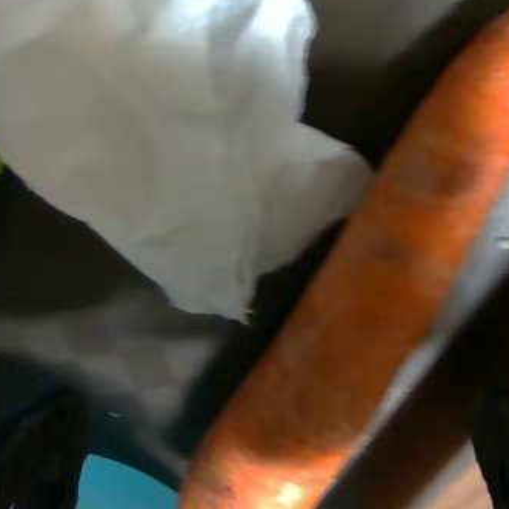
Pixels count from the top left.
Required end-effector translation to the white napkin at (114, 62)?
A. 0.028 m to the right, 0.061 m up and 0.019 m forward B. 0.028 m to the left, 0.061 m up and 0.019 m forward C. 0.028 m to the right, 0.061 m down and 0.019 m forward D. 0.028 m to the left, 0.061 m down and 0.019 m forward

B

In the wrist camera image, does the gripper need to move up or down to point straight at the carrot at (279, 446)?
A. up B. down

B

